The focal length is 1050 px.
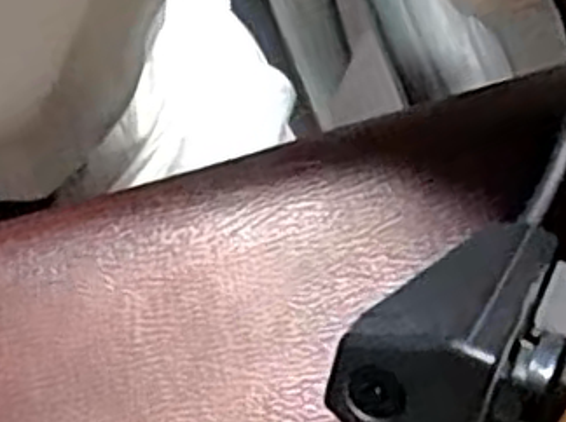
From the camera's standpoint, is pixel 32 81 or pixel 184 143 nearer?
pixel 32 81

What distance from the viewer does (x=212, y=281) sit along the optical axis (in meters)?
0.323

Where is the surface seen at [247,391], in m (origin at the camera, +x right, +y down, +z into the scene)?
(-0.011, 0.055, 0.315)

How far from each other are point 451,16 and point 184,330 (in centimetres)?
22.6

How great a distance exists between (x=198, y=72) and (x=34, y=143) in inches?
7.51

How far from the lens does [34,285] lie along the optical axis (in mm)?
315

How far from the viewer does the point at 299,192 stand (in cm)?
33.5

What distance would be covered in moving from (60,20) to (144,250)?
76 mm

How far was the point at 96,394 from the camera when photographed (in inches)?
12.19

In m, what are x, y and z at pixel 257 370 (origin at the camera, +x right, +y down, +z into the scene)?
(-0.008, 0.048, 0.317)

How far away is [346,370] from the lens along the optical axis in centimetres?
20.5

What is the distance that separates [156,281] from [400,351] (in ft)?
0.445

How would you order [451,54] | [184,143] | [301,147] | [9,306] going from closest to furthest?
[9,306]
[301,147]
[451,54]
[184,143]

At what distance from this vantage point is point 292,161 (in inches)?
13.57

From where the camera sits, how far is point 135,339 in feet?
1.036

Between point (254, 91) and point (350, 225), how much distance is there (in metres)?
0.239

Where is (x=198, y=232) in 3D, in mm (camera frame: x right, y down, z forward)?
(-27, 7, 327)

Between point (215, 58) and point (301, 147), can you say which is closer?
point (301, 147)

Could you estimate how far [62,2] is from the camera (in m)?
0.282

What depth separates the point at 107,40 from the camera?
31.8 centimetres

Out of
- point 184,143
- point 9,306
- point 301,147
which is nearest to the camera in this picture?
point 9,306

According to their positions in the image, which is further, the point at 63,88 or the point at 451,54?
the point at 451,54

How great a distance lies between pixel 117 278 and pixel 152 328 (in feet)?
0.063
